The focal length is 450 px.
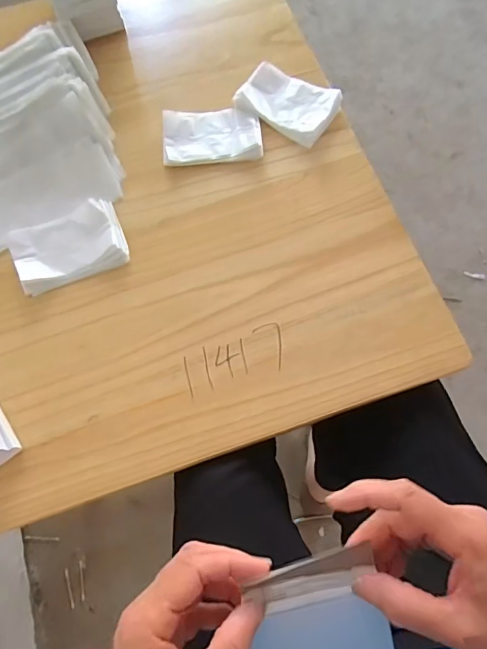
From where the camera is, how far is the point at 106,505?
2.975ft

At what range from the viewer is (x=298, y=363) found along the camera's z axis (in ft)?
1.664

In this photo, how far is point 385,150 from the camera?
1165 mm

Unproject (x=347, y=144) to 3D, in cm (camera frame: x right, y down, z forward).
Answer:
(13.6, -23.7, 59.3)

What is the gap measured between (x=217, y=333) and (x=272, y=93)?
34.9 centimetres

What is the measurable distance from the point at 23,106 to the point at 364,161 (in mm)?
432

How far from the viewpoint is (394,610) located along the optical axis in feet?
0.809

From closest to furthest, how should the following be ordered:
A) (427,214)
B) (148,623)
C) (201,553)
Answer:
(148,623) → (201,553) → (427,214)

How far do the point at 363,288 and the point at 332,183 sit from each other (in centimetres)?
14.5

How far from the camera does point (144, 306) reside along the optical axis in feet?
1.749

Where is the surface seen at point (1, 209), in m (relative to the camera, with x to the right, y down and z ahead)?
(-0.298, -0.142, 0.557)

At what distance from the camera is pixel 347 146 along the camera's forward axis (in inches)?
23.26

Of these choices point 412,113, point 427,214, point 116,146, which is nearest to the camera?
point 116,146

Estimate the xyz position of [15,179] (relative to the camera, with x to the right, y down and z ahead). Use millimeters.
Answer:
(-284, -180, 562)

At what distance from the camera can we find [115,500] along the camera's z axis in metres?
0.908

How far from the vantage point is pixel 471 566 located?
235 millimetres

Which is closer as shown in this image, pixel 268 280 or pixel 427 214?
pixel 268 280

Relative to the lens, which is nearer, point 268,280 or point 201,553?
point 201,553

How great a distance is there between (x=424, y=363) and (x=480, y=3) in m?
1.302

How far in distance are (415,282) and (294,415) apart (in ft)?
0.685

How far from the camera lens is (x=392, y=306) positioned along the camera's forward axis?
0.519 meters

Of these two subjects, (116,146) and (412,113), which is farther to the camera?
(412,113)

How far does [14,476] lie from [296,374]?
31.6 cm
